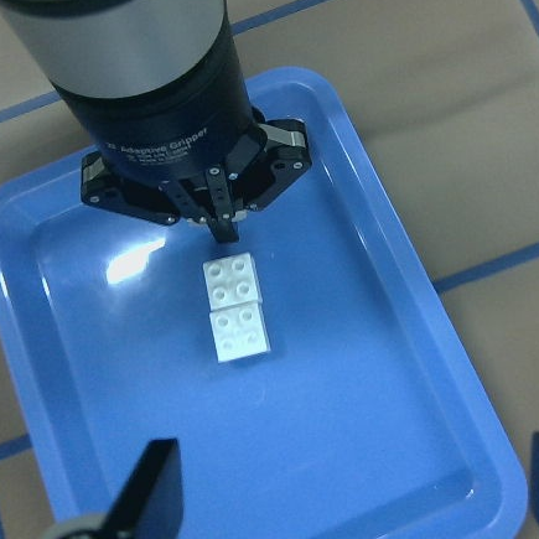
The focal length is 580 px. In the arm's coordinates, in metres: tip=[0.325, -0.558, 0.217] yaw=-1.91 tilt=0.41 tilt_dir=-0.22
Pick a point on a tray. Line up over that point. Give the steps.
Tray: at (361, 430)
Where the gripper would land: (348, 429)
Gap right in the image ≈ 0.008 m
Gap up in the image ≈ 0.000 m
Image right, in the arm's axes = (cos(yaw), sin(yaw)) = (cos(-1.91), sin(-1.91)) = (-0.333, -0.943)
Image up, in the arm's axes = (-sin(yaw), cos(yaw)) = (0.943, -0.333)
Move = gap right × image right + gap up × image up = 0.008 × (-0.333, -0.943) + 0.000 × (0.943, -0.333) = (-0.003, -0.008) m
Goal = tip + move = (0.325, -0.558) + (-0.003, -0.008) = (0.322, -0.566) m
Distance to move = √((-0.003)² + (-0.008)²) = 0.009 m
Lined up to begin with (within 0.02 m)? 0.009 < 0.02, so yes
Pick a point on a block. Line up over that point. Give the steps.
Block: at (237, 325)
Where the gripper would land: (348, 429)
Gap right in the image ≈ -0.070 m
Gap up in the image ≈ 0.066 m
Image right, in the arm's axes = (cos(yaw), sin(yaw)) = (cos(-1.91), sin(-1.91)) = (-0.333, -0.943)
Image up, in the arm's axes = (-sin(yaw), cos(yaw)) = (0.943, -0.333)
Move = gap right × image right + gap up × image up = -0.070 × (-0.333, -0.943) + 0.066 × (0.943, -0.333) = (0.086, 0.044) m
Goal = tip + move = (0.325, -0.558) + (0.086, 0.044) = (0.411, -0.514) m
Distance to move = √(0.086² + 0.044²) = 0.097 m
Lined up to begin with (within 0.02 m)? 0.097 ≥ 0.02, so no
